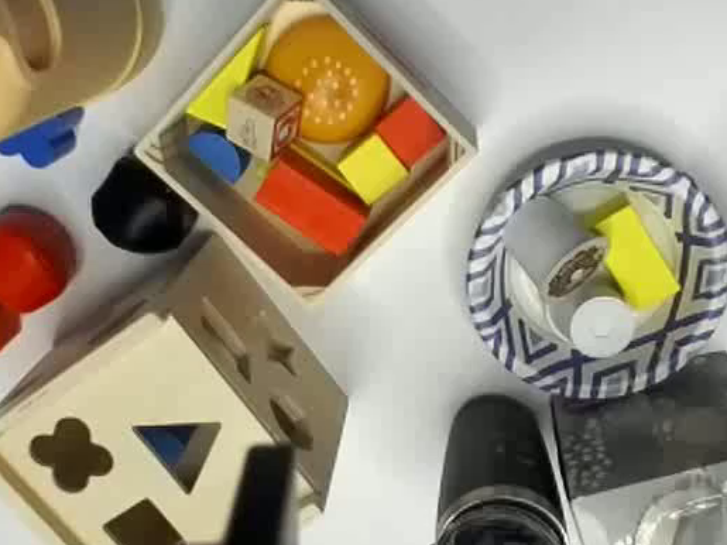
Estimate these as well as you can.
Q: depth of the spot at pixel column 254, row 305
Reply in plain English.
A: Depth: 63.0 cm.
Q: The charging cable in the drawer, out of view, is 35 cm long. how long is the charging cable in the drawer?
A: 35 cm
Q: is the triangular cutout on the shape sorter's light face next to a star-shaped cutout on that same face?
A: No, the cutout beside the triangle on that face is a four-lobed clover shape.
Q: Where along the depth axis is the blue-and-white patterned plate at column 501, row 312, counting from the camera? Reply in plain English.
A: I'd estimate 61.9 cm.
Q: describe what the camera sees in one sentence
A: A white tabletop seen from above, with an open wooden tray of colorful blocks, a wooden shape sorter, a patterned plate or bowl holding a few items, and a dark cylindrical container.
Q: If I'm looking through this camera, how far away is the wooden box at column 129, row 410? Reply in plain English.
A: The depth is 54.7 cm.
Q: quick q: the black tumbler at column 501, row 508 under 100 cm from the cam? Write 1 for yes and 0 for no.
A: 1
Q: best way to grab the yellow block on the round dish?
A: Grip its long sides from above, avoiding neighboring items.
